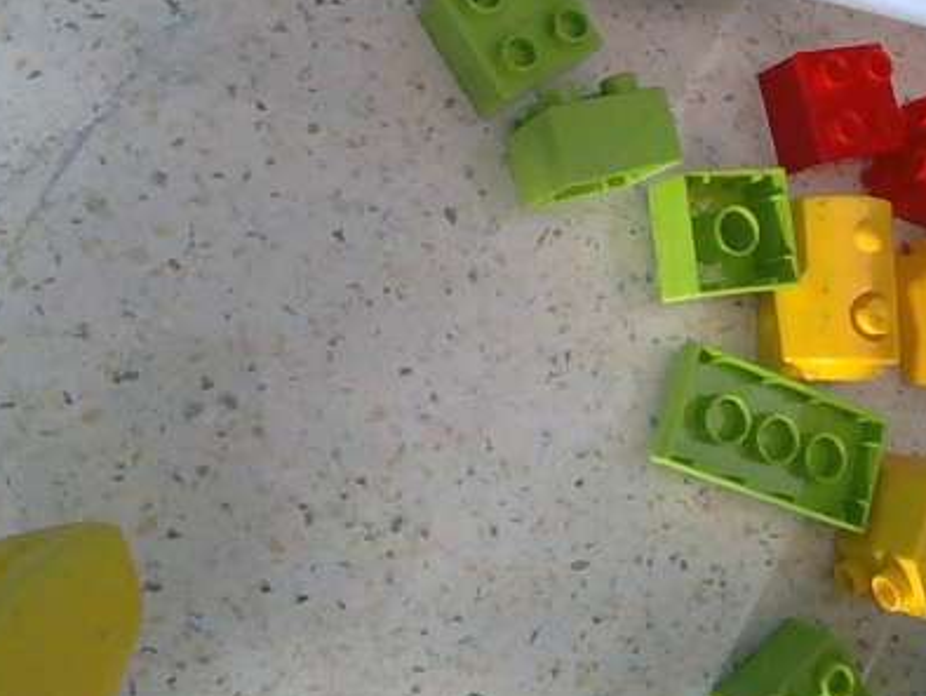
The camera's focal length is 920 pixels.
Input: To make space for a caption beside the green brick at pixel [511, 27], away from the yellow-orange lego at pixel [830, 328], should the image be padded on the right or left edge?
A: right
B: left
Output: B
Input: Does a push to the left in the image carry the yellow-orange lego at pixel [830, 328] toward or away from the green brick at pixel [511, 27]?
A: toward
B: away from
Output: A
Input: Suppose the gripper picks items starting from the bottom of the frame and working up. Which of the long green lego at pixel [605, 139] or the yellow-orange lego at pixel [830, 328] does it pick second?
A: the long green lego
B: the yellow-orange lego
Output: A
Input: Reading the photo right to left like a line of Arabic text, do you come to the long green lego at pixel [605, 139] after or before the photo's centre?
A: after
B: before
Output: B
